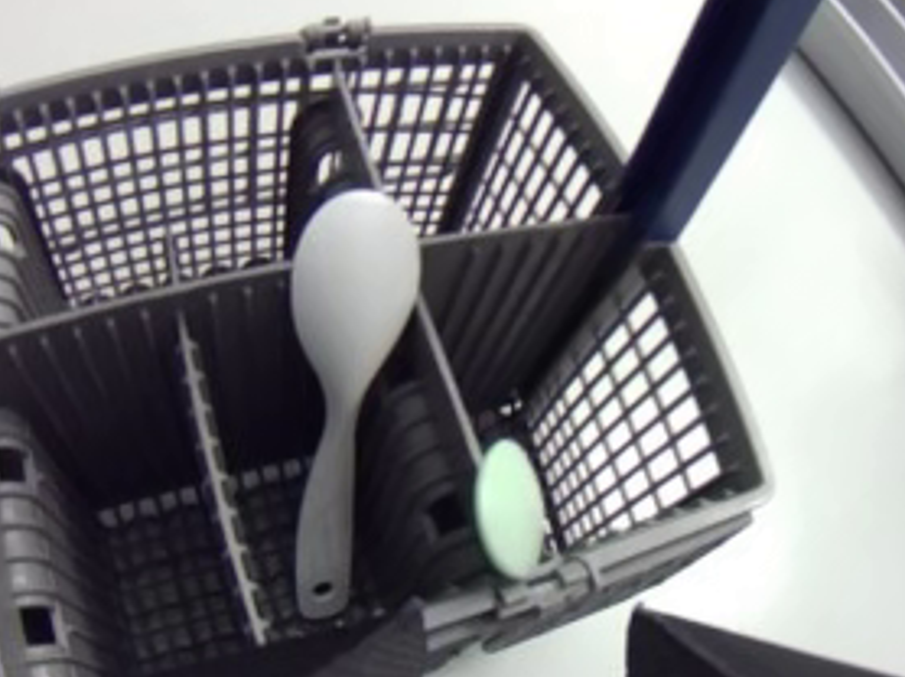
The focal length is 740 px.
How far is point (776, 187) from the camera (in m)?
0.38
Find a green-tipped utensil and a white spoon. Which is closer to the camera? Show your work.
Green-tipped utensil: pixel (499, 502), depth: about 12.0 cm
White spoon: pixel (346, 314), depth: about 14.3 cm
Compare the depths: 12.0 < 14.3
Answer: green-tipped utensil
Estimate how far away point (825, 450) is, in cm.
31.7
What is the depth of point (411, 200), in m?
0.24
